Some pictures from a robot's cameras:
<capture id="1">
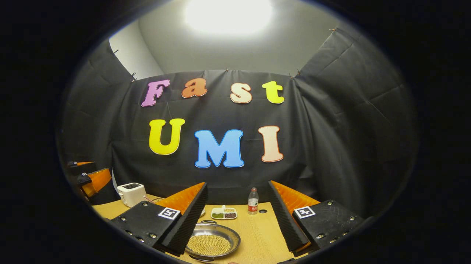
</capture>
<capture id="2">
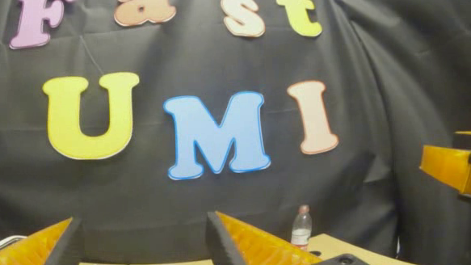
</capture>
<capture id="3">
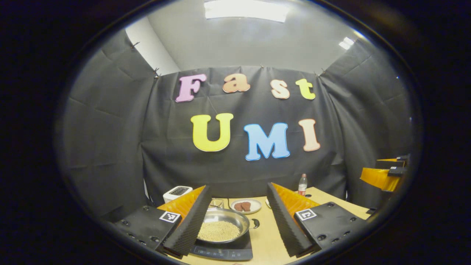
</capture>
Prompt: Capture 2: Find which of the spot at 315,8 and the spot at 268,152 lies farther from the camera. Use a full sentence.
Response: Comparing the spot at 268,152 and the spot at 315,8, the more distant object is the spot at 315,8.

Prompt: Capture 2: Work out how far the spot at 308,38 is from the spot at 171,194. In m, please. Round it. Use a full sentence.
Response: The distance from the spot at 308,38 to the spot at 171,194 is 1.01 meters.

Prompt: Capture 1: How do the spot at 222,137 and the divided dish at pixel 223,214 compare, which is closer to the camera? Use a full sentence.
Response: From the camera's viewpoint, the closer of the spot at 222,137 and the divided dish at pixel 223,214 is the divided dish at pixel 223,214.

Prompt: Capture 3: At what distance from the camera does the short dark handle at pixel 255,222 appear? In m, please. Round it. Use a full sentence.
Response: Seen from the camera, the short dark handle at pixel 255,222 lies at a depth of 0.35 meters.

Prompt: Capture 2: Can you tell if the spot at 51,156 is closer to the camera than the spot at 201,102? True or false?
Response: true

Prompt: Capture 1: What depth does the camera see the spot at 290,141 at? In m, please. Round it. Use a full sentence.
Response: Along the camera's viewing axis, the spot at 290,141 is 0.87 meters out.

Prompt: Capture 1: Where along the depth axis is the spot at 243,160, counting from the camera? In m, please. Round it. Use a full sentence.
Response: The spot at 243,160 sits 0.84 meters from the camera.

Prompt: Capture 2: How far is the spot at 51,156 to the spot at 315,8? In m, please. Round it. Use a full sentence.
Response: The distance of the spot at 51,156 from the spot at 315,8 is about 1.52 meters.

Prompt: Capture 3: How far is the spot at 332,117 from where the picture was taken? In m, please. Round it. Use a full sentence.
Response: The camera's distance to the spot at 332,117 comes out to 0.91 meters.

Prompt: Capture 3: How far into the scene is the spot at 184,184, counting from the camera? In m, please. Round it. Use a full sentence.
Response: The z-distance from the camera to the spot at 184,184 is 0.85 meters.

